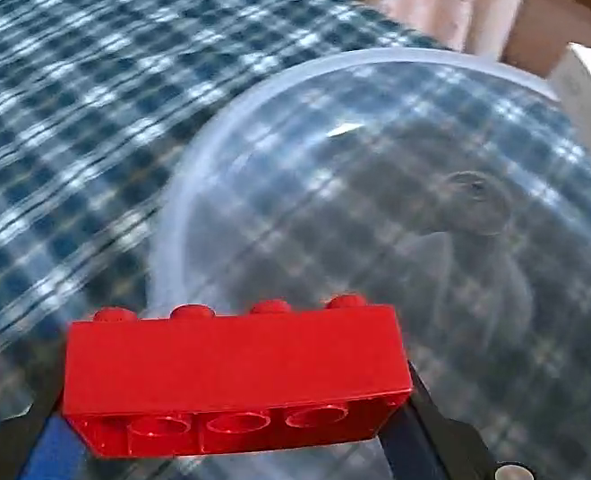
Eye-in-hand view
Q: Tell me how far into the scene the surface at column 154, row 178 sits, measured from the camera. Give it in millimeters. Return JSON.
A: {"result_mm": 227}
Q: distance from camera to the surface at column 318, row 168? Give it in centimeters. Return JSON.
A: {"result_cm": 24.0}
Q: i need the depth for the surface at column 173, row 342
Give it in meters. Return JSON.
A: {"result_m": 0.097}
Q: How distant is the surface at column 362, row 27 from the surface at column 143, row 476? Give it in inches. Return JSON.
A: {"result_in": 10.5}
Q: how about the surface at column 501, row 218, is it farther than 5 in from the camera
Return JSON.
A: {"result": true}
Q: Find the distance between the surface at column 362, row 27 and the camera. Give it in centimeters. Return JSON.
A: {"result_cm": 30.9}
